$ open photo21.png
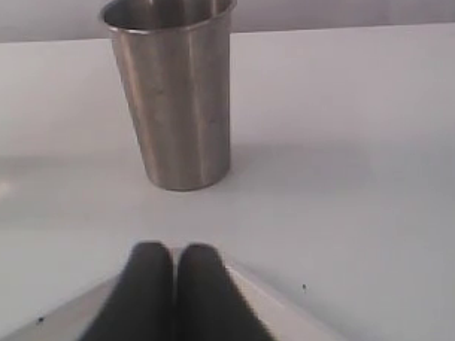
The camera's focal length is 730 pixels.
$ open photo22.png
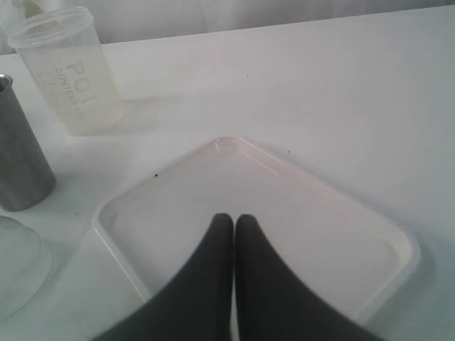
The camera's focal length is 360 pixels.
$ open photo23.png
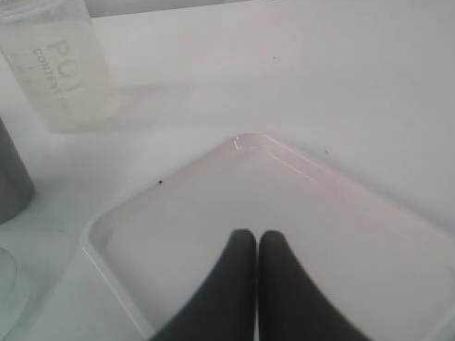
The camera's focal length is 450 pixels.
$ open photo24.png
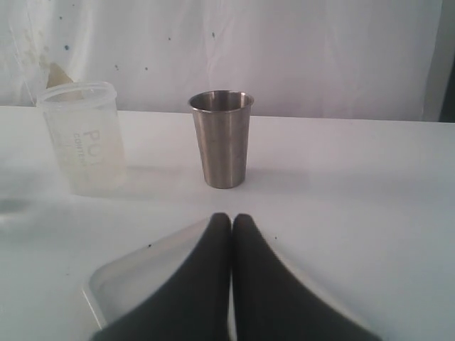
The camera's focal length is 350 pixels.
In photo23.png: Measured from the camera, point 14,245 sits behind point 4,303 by 6.8 cm.
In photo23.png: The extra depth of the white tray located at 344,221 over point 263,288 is 23.4 cm.
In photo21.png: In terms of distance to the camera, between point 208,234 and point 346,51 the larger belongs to point 346,51.
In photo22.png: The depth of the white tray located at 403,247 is 28.1 cm.
